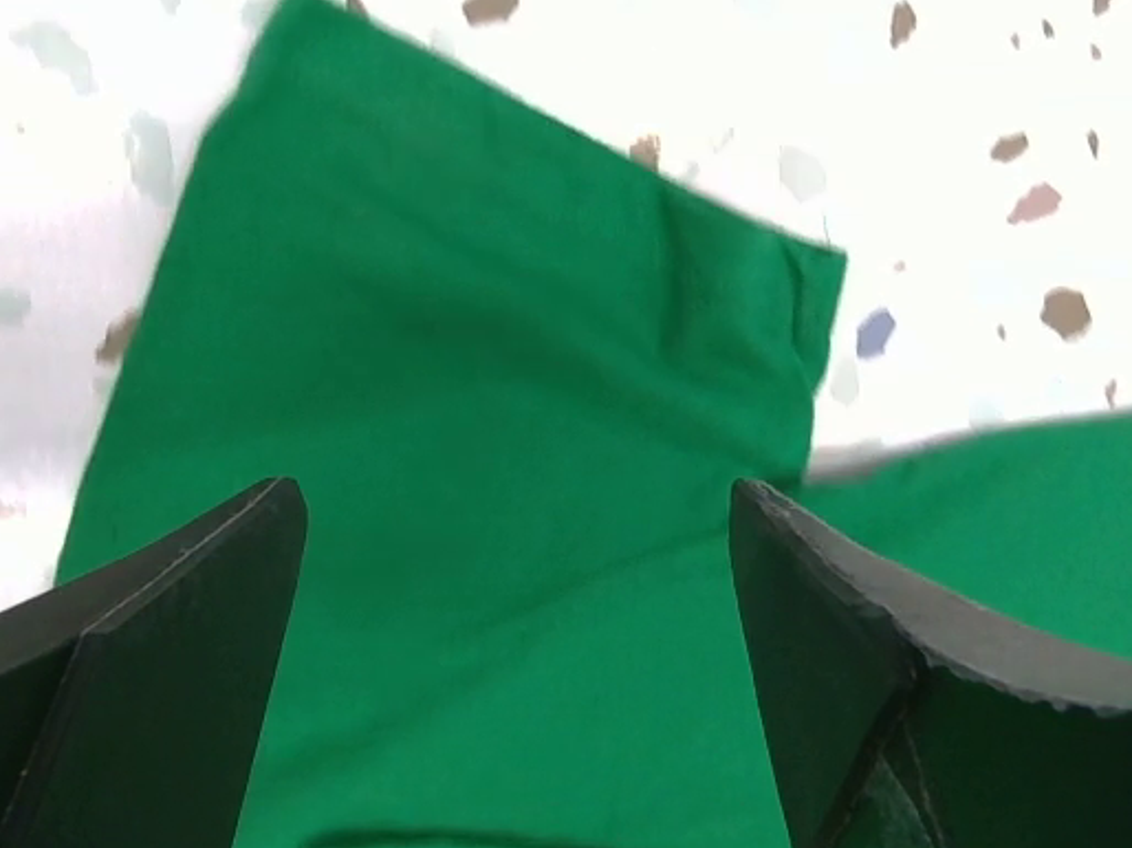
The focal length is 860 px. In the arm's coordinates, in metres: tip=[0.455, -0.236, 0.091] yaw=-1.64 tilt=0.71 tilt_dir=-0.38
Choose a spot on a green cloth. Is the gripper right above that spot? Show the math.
Green cloth: at (514, 357)
Going straight down, the gripper lands at: (451, 403)
Error right in the image ≈ 0.016 m
Error up in the image ≈ 0.011 m
Image right, in the arm's axes = (cos(yaw), sin(yaw)) = (cos(-1.64), sin(-1.64)) = (-0.069, -0.998)
Image up, in the arm's axes = (-sin(yaw), cos(yaw)) = (0.998, -0.069)
Move = error right × image right + error up × image up = 0.016 × (-0.069, -0.998) + 0.011 × (0.998, -0.069) = (0.010, -0.017) m
New position = tip + move = (0.455, -0.236) + (0.010, -0.017) = (0.465, -0.253) m
Length of the move = √(0.010² + (-0.017)²) = 0.01972 m
Lined up (within 0.02 m)? 0.01972 < 0.02, so yes
